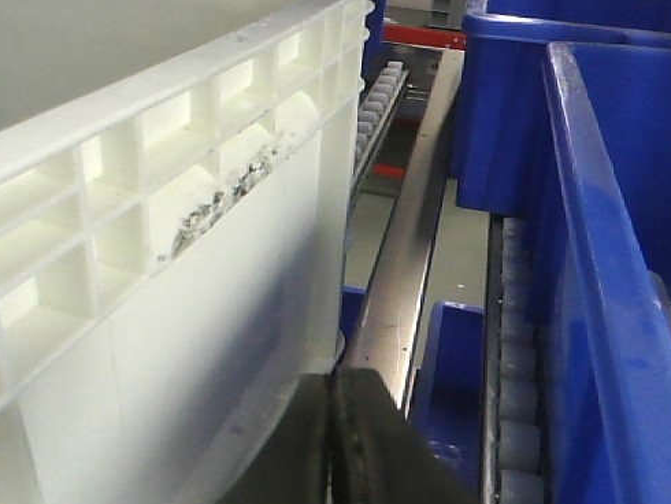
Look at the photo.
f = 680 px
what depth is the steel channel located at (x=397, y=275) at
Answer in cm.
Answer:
48.2 cm, roughly.
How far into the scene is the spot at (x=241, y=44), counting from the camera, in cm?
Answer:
Around 21.2 cm.
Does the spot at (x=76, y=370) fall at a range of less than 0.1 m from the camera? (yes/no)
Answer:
no
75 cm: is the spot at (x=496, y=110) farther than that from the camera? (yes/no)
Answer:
no
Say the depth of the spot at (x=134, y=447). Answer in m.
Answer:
Approximately 0.231 m.
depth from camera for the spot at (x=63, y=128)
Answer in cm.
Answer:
Close to 14.5 cm.
